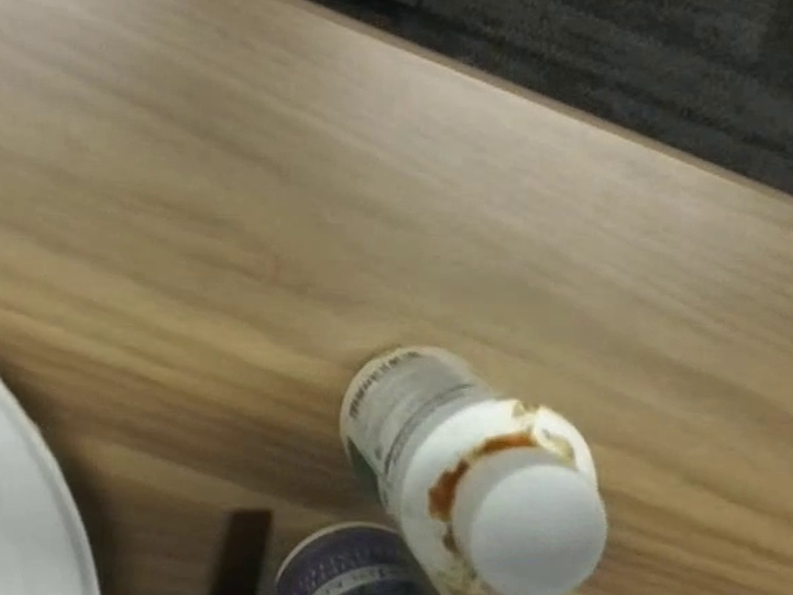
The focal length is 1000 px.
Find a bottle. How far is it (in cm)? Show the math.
Location: (471, 461)
Edge pixels: (423, 564), (516, 399)
Span in pixels = √((516 − 423)² + (564 − 399)²) = 189 px
Actual span ≈ 3.9 cm
Depth = focal length × actual span / span in pixels = 1000 × 3.9 / 189 = 20.6 cm
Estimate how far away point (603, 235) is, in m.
0.273
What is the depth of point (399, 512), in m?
0.214
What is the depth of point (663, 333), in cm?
28.1
